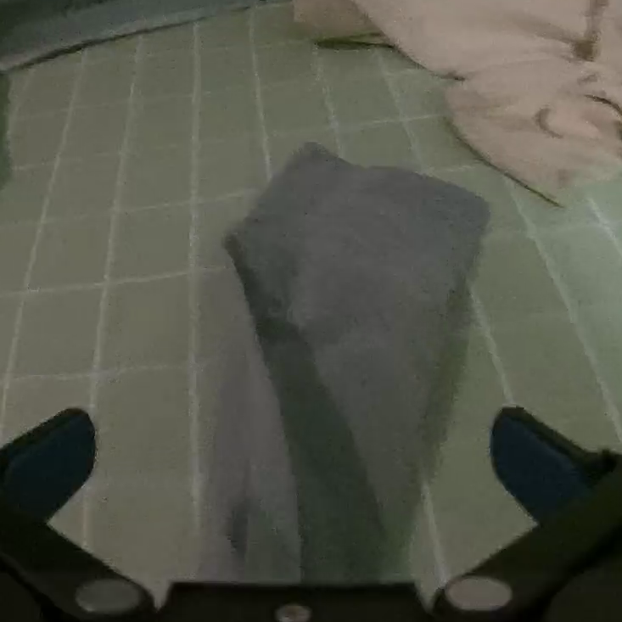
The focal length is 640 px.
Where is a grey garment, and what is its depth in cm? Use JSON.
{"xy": [353, 264], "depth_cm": 25.9}
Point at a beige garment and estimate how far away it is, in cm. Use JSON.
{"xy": [579, 76], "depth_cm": 29.9}
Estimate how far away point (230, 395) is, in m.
0.221
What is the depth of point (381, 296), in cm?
24.7
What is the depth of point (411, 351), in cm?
22.9
